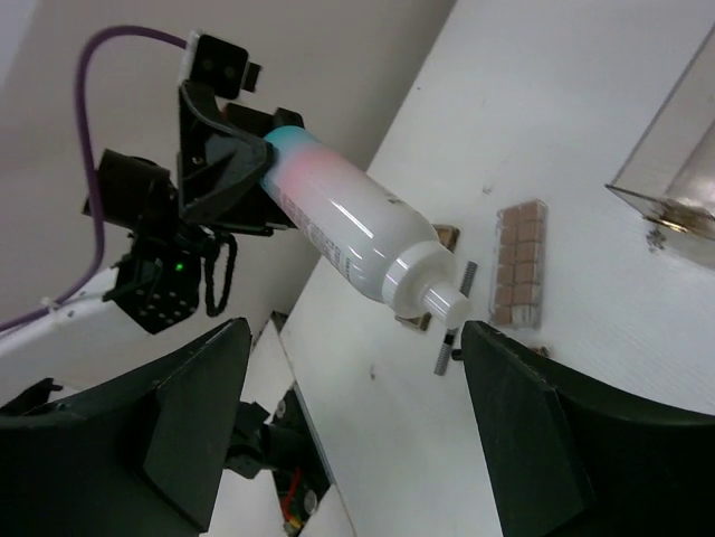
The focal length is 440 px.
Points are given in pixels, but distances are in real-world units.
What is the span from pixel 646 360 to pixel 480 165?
290mm

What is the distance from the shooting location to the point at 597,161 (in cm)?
40.2

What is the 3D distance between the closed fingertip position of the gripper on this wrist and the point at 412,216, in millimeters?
61

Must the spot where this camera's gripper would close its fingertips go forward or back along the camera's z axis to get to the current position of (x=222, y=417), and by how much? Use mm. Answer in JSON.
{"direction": "back", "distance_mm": 27}

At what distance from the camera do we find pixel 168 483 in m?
0.09

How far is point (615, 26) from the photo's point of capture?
432mm

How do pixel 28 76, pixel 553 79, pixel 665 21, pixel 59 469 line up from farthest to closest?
pixel 28 76 > pixel 553 79 > pixel 665 21 > pixel 59 469

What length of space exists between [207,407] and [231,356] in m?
0.02

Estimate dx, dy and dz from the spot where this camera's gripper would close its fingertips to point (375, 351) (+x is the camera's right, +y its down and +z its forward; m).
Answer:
(0.030, 0.092, 0.436)

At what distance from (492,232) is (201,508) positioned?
431mm

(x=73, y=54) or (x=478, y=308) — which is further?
(x=73, y=54)

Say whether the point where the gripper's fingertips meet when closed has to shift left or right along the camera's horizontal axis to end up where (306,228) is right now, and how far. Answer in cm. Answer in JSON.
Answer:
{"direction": "left", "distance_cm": 2.3}

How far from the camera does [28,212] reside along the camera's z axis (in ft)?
2.18

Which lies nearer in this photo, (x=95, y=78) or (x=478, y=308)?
(x=478, y=308)

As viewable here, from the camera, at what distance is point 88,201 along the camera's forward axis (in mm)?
341

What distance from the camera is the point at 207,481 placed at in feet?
0.36

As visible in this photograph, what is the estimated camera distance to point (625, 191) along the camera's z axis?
0.30 meters

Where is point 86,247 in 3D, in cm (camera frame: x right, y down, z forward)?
(-43.9, -3.1, 71.7)

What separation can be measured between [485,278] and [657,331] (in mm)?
175

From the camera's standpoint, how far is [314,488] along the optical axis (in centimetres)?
60.0

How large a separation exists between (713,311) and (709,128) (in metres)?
0.14

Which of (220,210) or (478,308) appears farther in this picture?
(478,308)

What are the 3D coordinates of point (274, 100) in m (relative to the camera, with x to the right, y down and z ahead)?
(-0.131, -0.274, 0.724)

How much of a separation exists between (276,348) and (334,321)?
0.629 feet

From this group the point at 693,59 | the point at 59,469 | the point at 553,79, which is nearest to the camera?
the point at 59,469

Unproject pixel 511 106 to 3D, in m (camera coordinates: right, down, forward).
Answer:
(0.186, -0.188, 0.516)

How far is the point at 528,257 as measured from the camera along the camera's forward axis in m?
0.42
